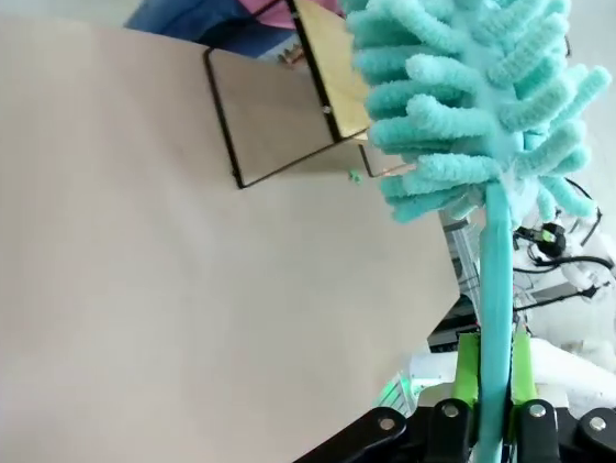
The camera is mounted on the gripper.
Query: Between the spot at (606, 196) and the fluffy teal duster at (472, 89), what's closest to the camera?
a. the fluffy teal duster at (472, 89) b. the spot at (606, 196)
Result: a.
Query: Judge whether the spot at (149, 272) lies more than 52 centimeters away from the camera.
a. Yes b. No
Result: b.
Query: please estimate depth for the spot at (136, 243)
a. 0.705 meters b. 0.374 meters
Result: b.
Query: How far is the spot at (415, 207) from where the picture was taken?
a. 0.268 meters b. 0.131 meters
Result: b.
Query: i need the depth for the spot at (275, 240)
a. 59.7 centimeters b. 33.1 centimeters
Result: a.
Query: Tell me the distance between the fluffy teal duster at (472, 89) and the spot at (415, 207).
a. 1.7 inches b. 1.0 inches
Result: a.
